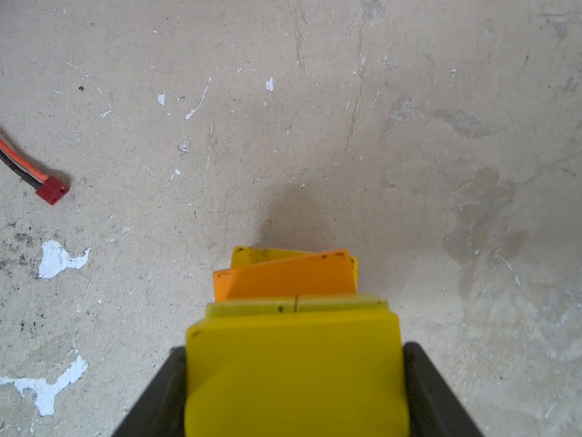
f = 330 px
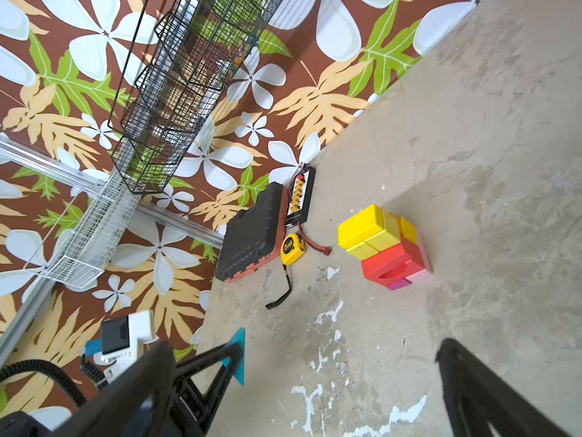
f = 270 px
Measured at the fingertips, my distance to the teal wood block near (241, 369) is ten inches.
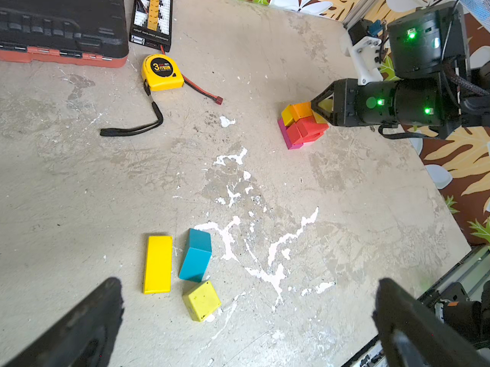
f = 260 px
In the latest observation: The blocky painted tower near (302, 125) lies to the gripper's right.
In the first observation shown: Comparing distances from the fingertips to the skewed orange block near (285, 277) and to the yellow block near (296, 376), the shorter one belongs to the yellow block.
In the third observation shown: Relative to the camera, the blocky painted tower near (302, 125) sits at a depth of eighteen inches.
